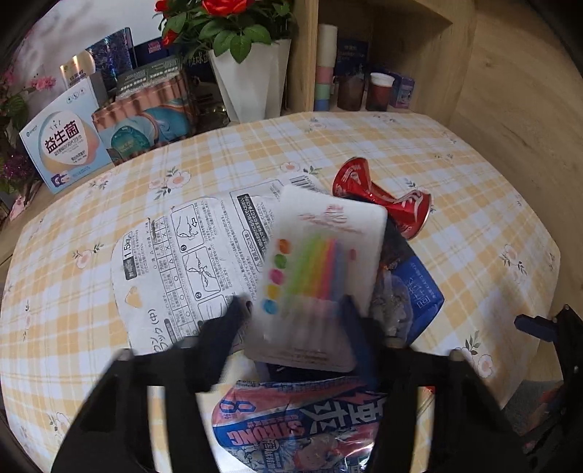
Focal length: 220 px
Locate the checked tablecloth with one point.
(474, 204)
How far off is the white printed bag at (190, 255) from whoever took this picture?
around 13.4 centimeters
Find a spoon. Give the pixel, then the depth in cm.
I don't see any spoon in this image.
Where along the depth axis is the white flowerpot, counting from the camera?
around 34.3 centimeters
